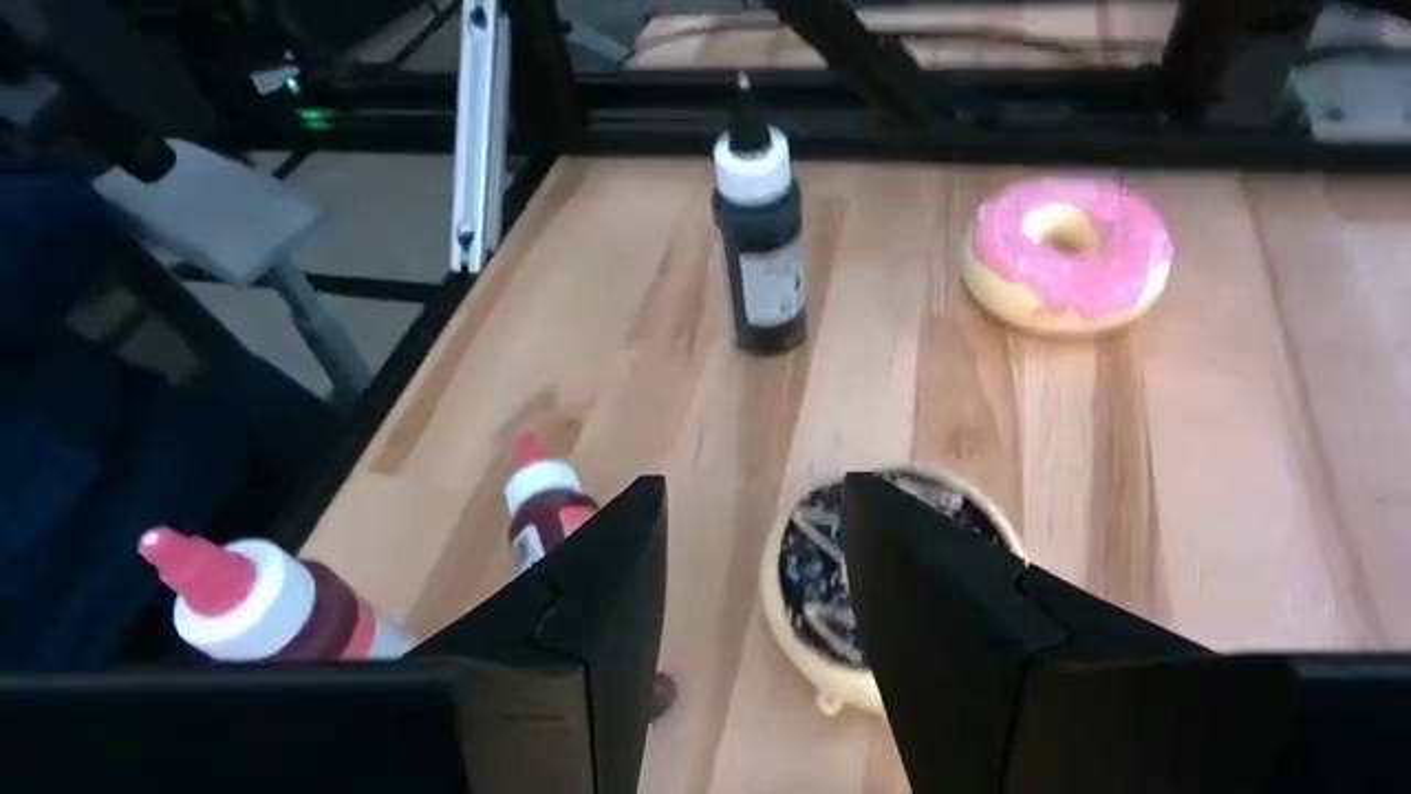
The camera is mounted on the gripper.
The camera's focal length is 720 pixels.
Suppose the black bottle @ (757, 199) is moved to where the pink-tipped plastic squeeze bottle @ (267, 607) now sits. Which way does it go in the image, right or left?
Answer: left
Suppose you list the objects from nearest to farthest relative to the camera. Is the pink-tipped plastic squeeze bottle @ (267, 607) listed earlier than the black bottle @ (757, 199)?
Answer: yes
From the camera's angle, does the sauce bottle @ (552, 508) head right if it's pushed at the pink-tipped plastic squeeze bottle @ (267, 607)?
Answer: no
